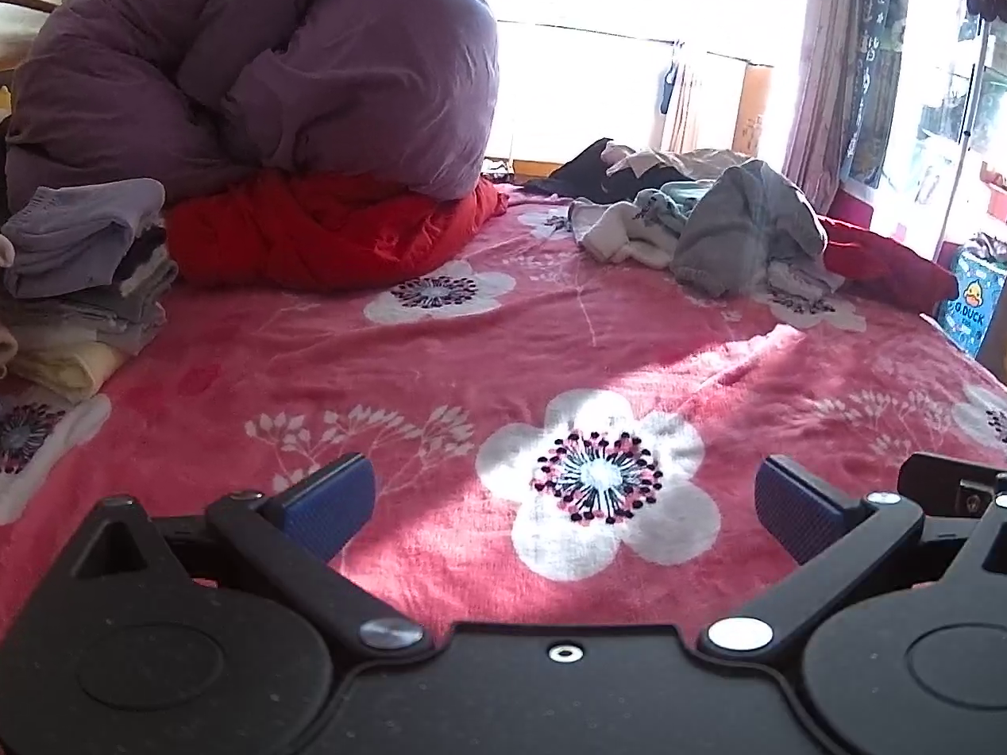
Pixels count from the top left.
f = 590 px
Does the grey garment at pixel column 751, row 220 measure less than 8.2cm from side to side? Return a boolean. false
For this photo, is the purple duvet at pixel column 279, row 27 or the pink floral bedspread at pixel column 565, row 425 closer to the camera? the pink floral bedspread
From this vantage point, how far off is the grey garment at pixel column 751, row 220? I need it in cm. 97.3cm
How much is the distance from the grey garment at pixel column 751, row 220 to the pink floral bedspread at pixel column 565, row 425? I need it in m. 0.587m
